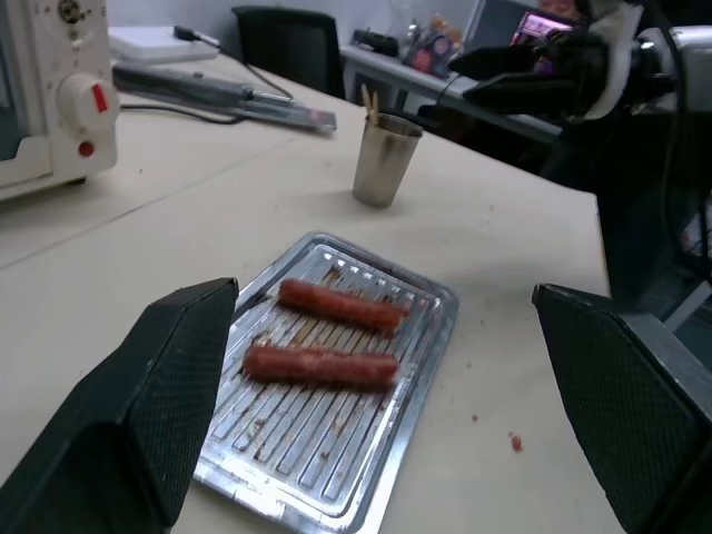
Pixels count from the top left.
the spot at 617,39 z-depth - 29 centimeters
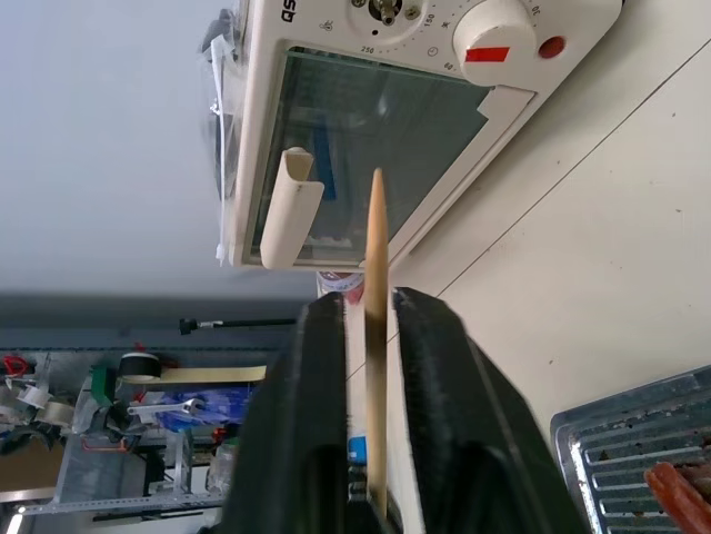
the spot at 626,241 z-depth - 24 centimeters
